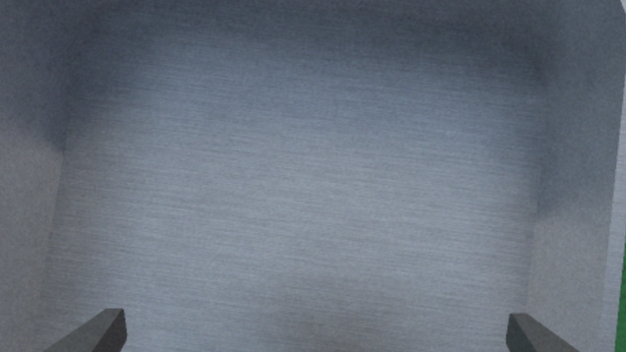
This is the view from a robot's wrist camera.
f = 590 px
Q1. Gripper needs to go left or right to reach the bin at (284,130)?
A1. Left, I think.

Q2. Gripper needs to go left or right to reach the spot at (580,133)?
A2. Right, I think.

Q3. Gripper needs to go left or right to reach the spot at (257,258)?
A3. Left, I think.

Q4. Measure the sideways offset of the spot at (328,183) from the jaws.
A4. 0.4 cm right, roughly.

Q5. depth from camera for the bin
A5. It's 27.2 cm away.

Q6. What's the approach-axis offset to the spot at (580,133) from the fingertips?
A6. Approx. 9.2 cm.

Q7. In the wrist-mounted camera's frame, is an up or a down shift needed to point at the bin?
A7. Shift up, then it points at the bin.

